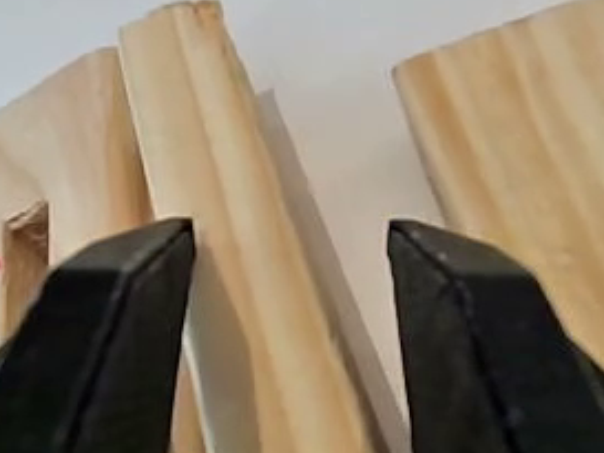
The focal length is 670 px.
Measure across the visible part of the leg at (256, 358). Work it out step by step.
Actual size ≈ 2.3 cm
Edge pixels: (194, 372), (341, 339)
Size in the image = √((341 - 194)² + (372 - 339)²) = 151 px
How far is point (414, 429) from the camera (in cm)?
9.4
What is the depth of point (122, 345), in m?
0.07
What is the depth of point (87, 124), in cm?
13.6
